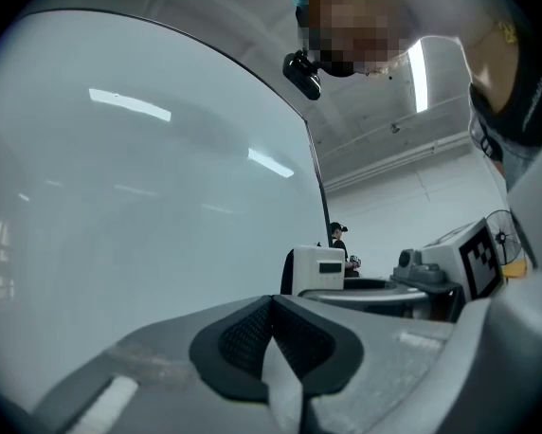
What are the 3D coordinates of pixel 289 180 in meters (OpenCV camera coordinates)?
(0.040, -0.079, 0.303)

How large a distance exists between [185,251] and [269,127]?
307 millimetres

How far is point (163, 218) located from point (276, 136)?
0.946 ft

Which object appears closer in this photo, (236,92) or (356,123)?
(236,92)

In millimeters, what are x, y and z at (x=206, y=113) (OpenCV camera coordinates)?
(-103, -170, 191)

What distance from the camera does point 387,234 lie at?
2.26 m

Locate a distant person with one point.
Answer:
[337,231]

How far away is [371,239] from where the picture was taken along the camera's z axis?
242.8 centimetres

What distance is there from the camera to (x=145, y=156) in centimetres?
12.6

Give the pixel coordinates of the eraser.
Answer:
(320,270)

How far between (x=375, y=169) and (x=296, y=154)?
2.99m

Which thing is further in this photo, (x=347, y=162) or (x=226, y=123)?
(x=347, y=162)

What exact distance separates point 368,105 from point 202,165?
119.17 inches

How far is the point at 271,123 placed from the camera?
0.31m

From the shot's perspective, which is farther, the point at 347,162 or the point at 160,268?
the point at 347,162

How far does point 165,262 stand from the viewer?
12.6cm

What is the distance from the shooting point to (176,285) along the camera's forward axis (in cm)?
12.8

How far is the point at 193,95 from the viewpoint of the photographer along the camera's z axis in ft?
0.59

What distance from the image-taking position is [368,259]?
2408mm
